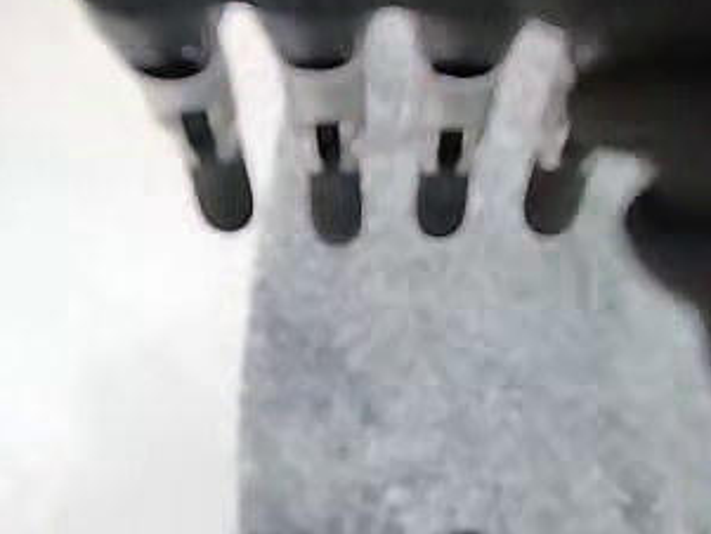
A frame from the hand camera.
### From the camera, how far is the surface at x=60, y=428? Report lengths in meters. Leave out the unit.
0.599

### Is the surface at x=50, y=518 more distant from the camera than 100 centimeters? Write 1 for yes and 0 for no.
0

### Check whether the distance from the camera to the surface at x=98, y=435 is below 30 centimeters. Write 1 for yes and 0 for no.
0

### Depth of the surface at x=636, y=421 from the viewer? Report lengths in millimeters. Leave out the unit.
596

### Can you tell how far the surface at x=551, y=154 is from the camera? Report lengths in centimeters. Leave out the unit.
16.9

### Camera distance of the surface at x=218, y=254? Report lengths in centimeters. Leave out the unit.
67.0

